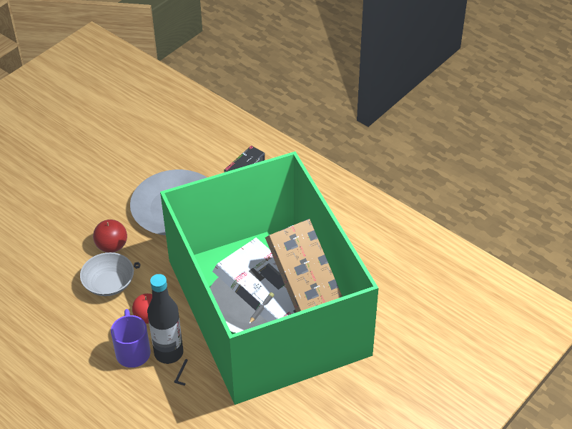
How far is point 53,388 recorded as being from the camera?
2207 mm

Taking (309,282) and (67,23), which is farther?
(67,23)

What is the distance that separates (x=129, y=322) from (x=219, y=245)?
306mm

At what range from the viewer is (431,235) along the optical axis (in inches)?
97.34

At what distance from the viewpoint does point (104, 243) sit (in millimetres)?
2400

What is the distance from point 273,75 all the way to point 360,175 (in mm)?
589

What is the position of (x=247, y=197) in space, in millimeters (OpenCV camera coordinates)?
(-83, -36, 2373)

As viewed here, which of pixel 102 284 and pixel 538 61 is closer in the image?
pixel 102 284

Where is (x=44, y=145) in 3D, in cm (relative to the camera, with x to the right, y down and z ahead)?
(-58.1, -16.6, 267.6)

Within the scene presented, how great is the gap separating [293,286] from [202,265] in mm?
293

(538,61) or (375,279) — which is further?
(538,61)

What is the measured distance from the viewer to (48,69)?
286.5 cm

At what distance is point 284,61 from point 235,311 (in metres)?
1.936

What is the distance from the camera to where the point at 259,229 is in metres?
2.463

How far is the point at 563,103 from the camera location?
3932 mm

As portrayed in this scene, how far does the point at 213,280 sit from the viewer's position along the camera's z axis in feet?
7.829

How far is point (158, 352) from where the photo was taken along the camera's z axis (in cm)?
222.3
